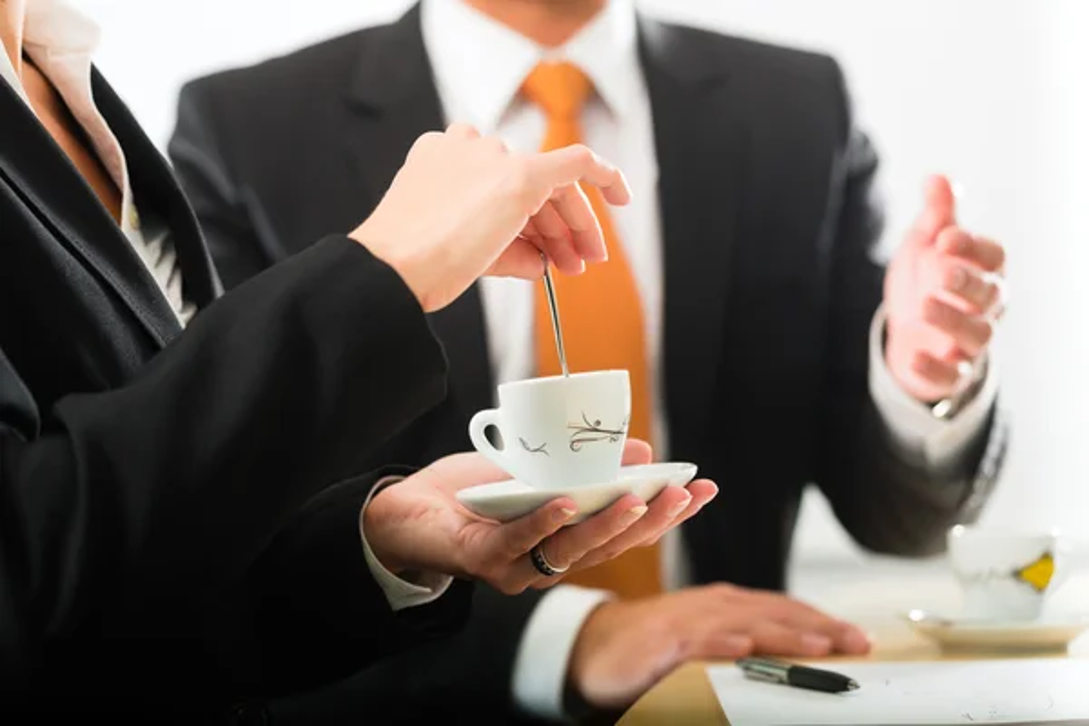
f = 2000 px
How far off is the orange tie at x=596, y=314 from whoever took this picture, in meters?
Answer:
1.50 m.
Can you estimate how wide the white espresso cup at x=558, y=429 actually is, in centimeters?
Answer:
6 cm.
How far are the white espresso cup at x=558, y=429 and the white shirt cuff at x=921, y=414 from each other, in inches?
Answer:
23 in.
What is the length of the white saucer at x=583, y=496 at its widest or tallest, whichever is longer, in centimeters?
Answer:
11 cm.
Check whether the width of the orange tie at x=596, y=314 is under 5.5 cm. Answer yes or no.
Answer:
No.
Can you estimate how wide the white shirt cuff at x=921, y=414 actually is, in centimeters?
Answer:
10 cm.
